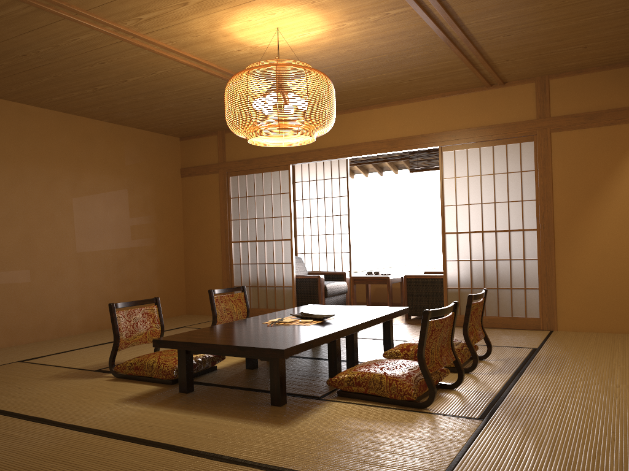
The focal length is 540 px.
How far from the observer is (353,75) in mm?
5096

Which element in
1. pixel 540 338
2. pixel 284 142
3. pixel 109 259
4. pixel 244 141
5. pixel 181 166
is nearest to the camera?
pixel 284 142

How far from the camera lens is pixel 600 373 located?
11.9ft

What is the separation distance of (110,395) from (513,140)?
4388 mm

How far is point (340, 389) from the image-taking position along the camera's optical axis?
3251 millimetres

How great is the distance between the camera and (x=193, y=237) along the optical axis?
7602 millimetres

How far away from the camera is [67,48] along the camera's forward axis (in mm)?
4194

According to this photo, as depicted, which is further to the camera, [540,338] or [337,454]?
[540,338]

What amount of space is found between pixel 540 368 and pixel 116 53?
3.99m

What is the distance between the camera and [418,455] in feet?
7.68

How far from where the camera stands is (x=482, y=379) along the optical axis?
358cm

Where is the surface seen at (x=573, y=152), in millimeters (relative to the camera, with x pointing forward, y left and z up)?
(5218, -2481, 902)

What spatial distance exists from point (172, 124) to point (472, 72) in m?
3.68

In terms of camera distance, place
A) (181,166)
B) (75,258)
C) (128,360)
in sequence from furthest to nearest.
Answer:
(181,166)
(75,258)
(128,360)

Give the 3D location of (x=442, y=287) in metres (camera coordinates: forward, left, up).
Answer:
(6.22, -1.46, -0.48)

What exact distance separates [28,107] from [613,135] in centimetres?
584

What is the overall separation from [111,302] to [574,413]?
17.6 feet

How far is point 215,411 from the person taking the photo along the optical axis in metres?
3.08

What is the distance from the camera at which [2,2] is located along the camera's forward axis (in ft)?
11.1

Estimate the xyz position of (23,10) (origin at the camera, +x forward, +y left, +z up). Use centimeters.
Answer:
(352, 188, 152)

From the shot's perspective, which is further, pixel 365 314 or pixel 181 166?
pixel 181 166

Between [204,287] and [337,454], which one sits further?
[204,287]

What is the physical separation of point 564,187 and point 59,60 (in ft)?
15.3
